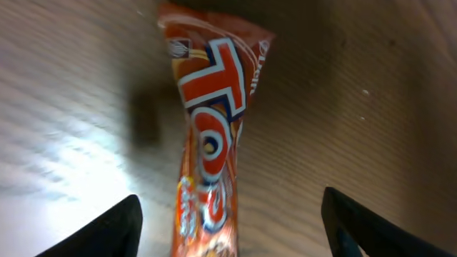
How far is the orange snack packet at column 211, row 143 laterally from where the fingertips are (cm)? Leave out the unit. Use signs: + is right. -0.6
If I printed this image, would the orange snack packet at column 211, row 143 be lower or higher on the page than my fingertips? higher
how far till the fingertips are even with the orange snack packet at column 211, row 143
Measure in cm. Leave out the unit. 1.4
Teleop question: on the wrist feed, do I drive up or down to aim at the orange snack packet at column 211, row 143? up
